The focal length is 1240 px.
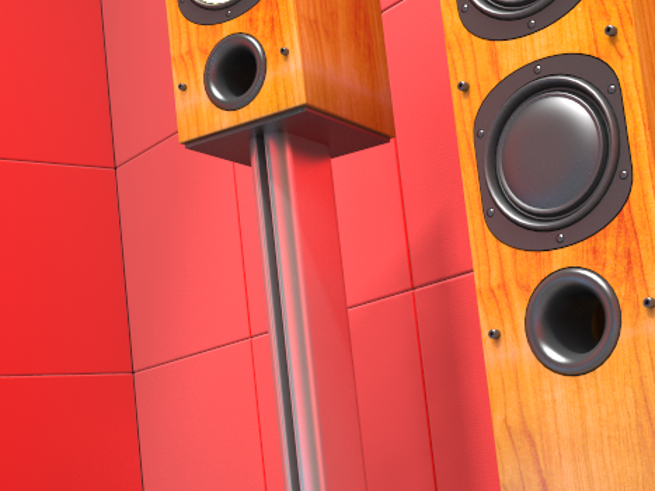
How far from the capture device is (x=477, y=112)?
125 cm

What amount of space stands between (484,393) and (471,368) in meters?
0.05

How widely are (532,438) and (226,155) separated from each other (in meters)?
0.70

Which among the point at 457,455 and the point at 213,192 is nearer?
the point at 457,455

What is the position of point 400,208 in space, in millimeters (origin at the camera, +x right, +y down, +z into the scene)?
(126, -63, 2186)

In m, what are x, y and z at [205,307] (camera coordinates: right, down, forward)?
(-0.26, 0.13, 2.67)

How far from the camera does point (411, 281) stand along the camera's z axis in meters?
2.16

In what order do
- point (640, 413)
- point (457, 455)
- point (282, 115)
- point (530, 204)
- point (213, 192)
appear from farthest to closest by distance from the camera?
point (213, 192), point (457, 455), point (282, 115), point (530, 204), point (640, 413)

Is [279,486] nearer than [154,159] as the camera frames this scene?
Yes

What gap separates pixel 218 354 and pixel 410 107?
748 mm

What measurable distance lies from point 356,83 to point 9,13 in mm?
1516

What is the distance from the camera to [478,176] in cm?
124

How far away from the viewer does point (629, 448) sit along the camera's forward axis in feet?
3.63

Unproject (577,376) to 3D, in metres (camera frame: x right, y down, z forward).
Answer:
(0.23, 0.12, 1.15)

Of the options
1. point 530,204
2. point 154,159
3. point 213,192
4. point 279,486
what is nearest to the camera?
point 530,204

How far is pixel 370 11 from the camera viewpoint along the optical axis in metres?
1.76

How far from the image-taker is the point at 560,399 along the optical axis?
116 cm

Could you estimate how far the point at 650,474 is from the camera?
1.09 meters

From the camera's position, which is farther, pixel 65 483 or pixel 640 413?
pixel 65 483

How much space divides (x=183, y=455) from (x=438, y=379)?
0.84 m

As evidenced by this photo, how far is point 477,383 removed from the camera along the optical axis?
6.62ft

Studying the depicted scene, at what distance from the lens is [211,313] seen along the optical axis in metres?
2.65

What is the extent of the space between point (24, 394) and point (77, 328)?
8.2 inches
